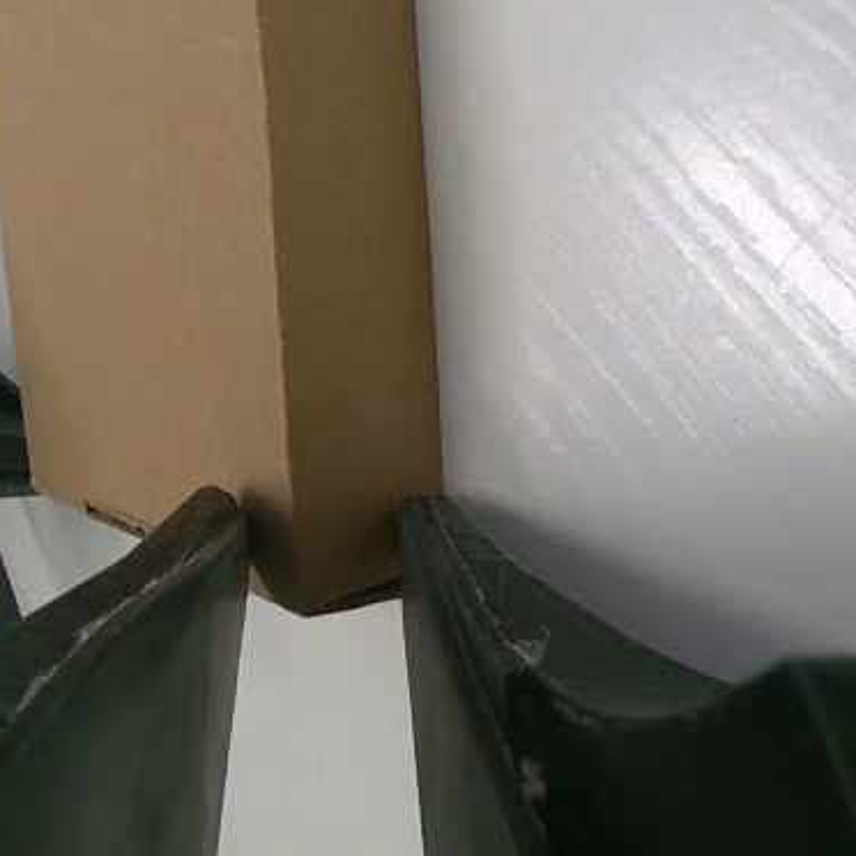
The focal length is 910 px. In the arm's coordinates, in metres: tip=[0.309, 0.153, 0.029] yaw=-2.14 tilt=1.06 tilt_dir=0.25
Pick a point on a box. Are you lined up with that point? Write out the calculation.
Box: at (187, 148)
Spot straight below the gripper: (326, 506)
Gap right in the picture ~ -0.029 m
Gap up in the picture ~ 0.057 m
Picture right, in the arm's axes = (cos(yaw), sin(yaw)) = (cos(-2.14), sin(-2.14)) = (-0.539, -0.842)
Picture up, in the arm's axes = (-sin(yaw), cos(yaw)) = (0.842, -0.539)
Move = gap right * picture right + gap up * picture up = -0.029 * (-0.539, -0.842) + 0.057 * (0.842, -0.539) = (0.064, -0.006) m
Target = tip + move = (0.309, 0.153) + (0.064, -0.006) = (0.373, 0.147) m
Length of the move = sqrt(0.064**2 + (-0.006)**2) = 0.064 m
Lined up (within 0.02 m)? 0.064 >= 0.02, so no
